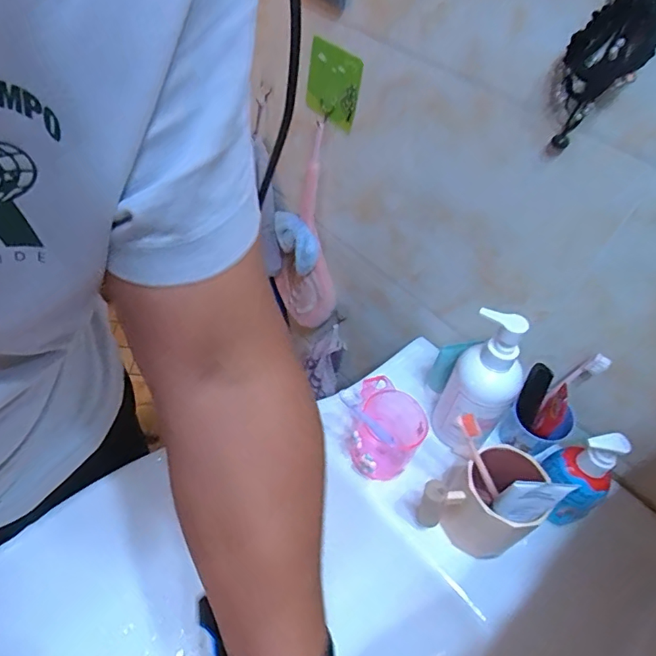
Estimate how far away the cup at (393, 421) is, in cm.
55.4
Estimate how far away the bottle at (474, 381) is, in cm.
53.2
